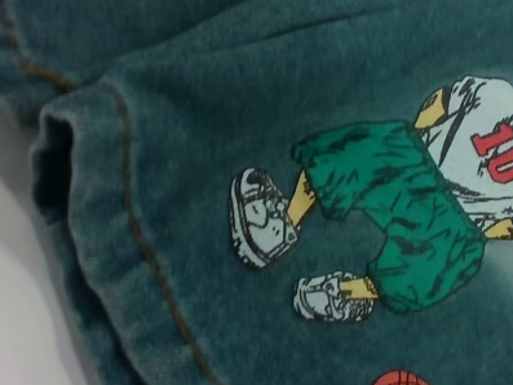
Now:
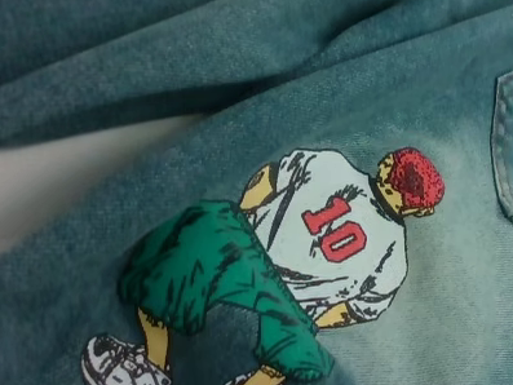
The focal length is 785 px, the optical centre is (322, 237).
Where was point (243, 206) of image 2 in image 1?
[417, 125]
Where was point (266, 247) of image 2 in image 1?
[438, 163]
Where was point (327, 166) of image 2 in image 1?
[496, 93]
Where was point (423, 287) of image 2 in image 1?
out of view
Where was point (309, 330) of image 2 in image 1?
[478, 240]
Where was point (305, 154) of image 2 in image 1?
[476, 81]
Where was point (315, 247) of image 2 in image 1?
[483, 168]
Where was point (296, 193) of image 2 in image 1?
[466, 116]
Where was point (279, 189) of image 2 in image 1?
[451, 112]
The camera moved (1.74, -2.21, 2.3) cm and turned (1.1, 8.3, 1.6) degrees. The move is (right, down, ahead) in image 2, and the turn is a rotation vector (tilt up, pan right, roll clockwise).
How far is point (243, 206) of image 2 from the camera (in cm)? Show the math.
In image 1: (417, 125)
Lens distortion: small
Without the rotation = (417, 125) rotated by (-1.1, -8.3, -1.6) degrees = (300, 140)
Disparity in y = 140 - 206 = -66 px
Pixels from centre = 140 - 237 = -97 px
Depth = (focal length × move down - pixels from centre × move ahead) / disparity = (785 × (-2.21) - (-97) × 2.3) / (-66) = (-1734.85 - (-223.1)) / (-66) = -1511.75 / (-66) = 22.9 cm
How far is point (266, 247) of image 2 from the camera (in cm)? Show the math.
In image 1: (438, 163)
Lens distortion: small
Without the rotation = (438, 163) rotated by (-1.1, -8.3, -1.6) degrees = (321, 177)
Disparity in y = 177 - 247 = -70 px
Pixels from centre = 177 - 237 = -60 px
Depth = (focal length × move down - pixels from centre × move ahead) / disparity = (785 × (-2.21) - (-60) × 2.3) / (-70) = (-1734.85 - (-138)) / (-70) = -1596.85 / (-70) = 22.8 cm
